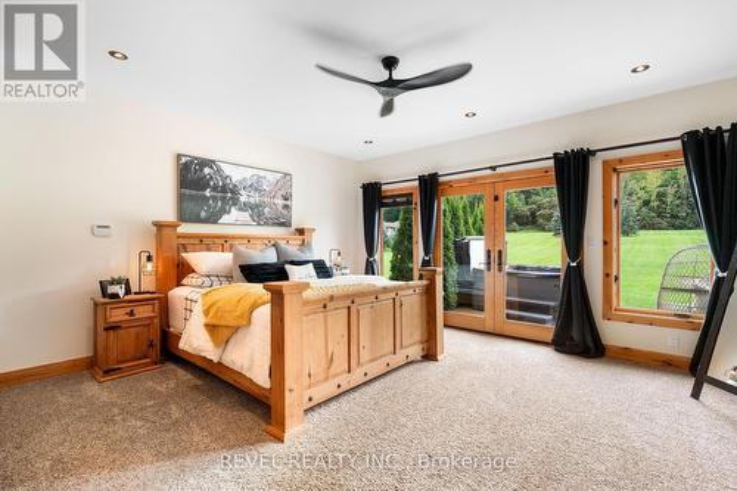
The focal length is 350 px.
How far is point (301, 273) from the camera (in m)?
3.814
